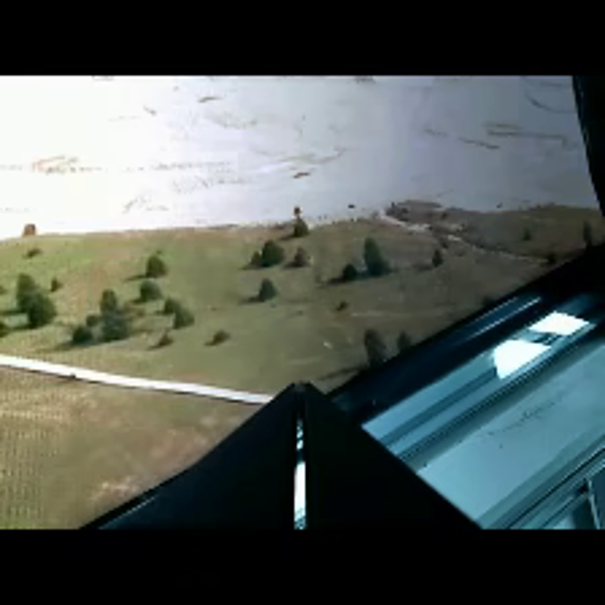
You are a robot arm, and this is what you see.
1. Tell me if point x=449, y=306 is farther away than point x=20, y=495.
yes
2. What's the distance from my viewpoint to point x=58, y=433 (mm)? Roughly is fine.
That's 306 mm.
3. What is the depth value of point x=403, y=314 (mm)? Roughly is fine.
About 415 mm from the camera.
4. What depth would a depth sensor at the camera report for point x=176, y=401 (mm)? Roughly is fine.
336 mm from the camera.
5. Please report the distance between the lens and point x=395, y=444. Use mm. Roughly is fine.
The depth is 421 mm.
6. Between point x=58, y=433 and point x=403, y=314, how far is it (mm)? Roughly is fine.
They're about 221 mm apart.
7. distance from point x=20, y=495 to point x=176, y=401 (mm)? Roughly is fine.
It's about 85 mm.
